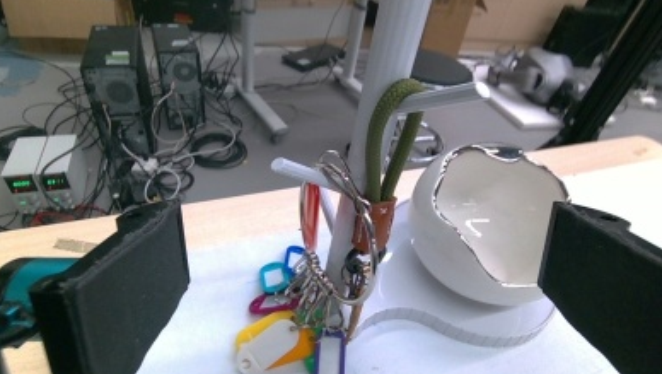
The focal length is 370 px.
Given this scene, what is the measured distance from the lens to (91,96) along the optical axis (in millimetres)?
1212

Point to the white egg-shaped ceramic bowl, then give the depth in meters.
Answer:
(483, 229), 0.351 meters

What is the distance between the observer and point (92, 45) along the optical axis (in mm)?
1278

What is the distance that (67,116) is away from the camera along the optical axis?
1.54 metres

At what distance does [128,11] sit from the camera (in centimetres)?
209.0

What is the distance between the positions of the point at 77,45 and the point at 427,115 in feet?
6.23

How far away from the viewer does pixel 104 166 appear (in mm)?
1270

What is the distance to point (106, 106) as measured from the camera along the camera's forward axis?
1249 millimetres

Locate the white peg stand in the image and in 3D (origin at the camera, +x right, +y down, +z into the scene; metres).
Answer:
(398, 46), at (0.028, -0.058, 0.156)

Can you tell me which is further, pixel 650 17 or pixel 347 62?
pixel 347 62

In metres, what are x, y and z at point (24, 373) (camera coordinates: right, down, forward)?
(-0.212, 0.129, 0.249)

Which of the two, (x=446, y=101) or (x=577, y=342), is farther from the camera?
(x=577, y=342)

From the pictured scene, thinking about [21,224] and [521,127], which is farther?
[521,127]

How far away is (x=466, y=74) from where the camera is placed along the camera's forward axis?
130.3 centimetres

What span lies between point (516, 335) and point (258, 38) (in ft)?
5.57

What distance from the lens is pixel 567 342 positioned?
0.31 meters

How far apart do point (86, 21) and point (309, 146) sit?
1.32 meters

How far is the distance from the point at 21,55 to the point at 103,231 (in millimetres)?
2166

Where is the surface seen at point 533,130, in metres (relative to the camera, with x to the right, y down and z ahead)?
(1.125, -0.313, 2.074)
